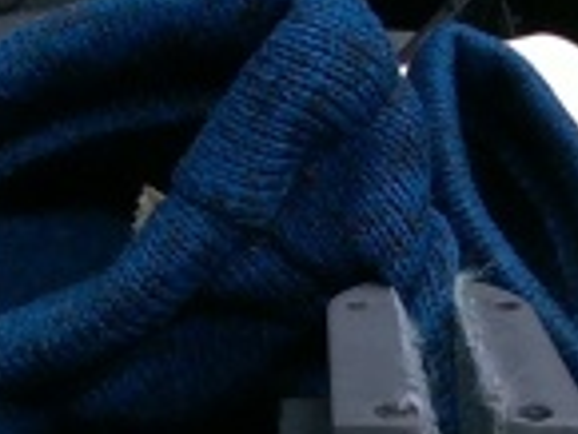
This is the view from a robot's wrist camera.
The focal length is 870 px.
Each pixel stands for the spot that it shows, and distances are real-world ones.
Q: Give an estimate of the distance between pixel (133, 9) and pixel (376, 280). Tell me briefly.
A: Approximately 48mm.
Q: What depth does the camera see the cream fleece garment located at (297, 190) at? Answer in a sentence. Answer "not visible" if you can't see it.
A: not visible
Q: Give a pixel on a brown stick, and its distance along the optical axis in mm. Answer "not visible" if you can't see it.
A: not visible
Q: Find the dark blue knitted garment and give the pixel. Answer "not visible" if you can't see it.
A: (201, 316)
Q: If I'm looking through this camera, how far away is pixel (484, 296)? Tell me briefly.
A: Close to 118mm.
